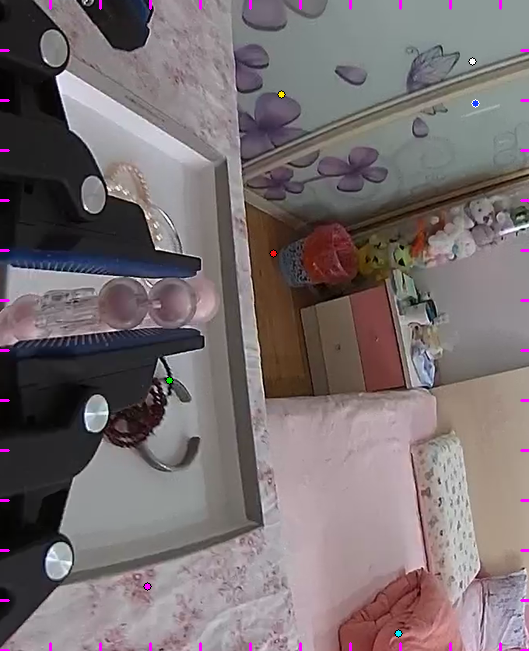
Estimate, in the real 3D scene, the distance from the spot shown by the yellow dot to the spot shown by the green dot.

131 cm

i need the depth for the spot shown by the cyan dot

90 cm

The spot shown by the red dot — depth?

211 cm

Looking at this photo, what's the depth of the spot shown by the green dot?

33 cm

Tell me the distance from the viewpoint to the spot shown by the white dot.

125 cm

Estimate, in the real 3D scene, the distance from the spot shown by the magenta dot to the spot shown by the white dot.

158 cm

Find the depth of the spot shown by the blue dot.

144 cm

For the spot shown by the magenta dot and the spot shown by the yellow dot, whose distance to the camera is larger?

The spot shown by the yellow dot

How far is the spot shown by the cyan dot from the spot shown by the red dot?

160 cm

